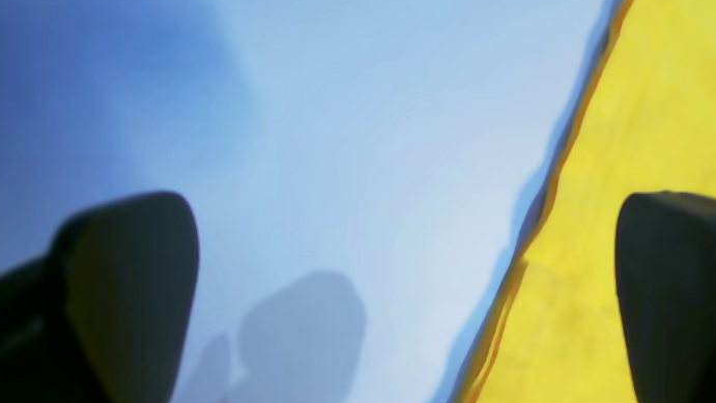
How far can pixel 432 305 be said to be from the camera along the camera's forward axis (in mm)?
192

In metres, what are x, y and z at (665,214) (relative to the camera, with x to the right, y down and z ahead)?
(0.044, 0.002, 0.077)

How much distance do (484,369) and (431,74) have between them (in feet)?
0.355

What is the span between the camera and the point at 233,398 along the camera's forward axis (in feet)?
0.584

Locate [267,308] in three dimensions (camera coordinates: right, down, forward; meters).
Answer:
(-0.029, 0.035, 0.185)

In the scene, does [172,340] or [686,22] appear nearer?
[172,340]

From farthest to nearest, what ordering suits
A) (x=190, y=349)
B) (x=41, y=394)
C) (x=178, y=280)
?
(x=190, y=349) → (x=178, y=280) → (x=41, y=394)

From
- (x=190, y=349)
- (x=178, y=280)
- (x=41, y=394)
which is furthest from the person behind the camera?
(x=190, y=349)

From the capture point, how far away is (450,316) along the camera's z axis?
192 mm

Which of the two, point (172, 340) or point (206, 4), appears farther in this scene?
point (206, 4)

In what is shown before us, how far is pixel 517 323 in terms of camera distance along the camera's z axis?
19.4 cm

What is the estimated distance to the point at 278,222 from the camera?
0.627 ft

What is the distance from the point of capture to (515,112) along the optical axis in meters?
0.212

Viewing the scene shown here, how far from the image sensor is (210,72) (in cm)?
19.9

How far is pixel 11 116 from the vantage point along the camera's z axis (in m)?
0.187

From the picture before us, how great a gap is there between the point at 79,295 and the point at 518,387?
0.525 ft

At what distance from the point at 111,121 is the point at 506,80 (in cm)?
13.7

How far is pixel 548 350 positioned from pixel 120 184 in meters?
0.154

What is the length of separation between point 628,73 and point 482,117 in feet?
0.221

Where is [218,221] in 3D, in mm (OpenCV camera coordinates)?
(-45, 7, 189)

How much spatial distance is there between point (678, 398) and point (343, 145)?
0.479 feet

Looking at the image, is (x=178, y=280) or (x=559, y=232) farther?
(x=559, y=232)

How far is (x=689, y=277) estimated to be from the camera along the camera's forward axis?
69 mm
